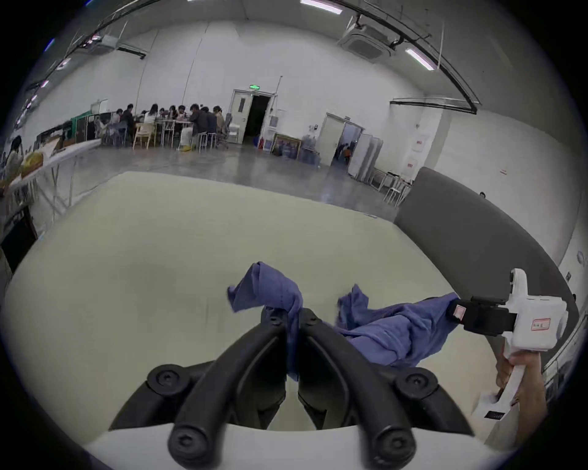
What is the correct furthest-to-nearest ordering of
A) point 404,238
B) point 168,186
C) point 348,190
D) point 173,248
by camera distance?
1. point 348,190
2. point 404,238
3. point 168,186
4. point 173,248

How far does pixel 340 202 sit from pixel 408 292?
9.547ft

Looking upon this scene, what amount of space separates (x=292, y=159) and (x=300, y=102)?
91.62 inches

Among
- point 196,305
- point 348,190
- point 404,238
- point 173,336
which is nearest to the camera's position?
point 173,336

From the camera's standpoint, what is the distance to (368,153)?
567.9 centimetres

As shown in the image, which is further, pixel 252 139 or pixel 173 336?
pixel 252 139

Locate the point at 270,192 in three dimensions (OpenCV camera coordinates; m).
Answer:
(-0.132, -0.246, 0.968)

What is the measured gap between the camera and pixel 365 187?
5.584m

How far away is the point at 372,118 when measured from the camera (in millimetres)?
5750

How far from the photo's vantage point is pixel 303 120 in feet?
18.649

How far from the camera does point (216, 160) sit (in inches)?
131.04

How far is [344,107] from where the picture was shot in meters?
5.474

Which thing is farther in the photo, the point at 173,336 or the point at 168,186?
the point at 168,186

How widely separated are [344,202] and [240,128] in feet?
16.571

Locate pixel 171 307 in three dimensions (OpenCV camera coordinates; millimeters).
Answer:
(-257, 151, 285)

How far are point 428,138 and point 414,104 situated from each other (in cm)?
193.7

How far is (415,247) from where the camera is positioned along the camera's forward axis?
949 millimetres

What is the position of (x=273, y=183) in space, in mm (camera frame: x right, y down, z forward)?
(-372, -936, 2976)

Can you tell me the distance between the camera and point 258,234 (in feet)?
1.970

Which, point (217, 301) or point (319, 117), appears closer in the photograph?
point (217, 301)

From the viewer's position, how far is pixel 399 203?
201.17 inches

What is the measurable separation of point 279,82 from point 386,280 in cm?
712.0

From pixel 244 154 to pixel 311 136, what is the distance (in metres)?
3.015
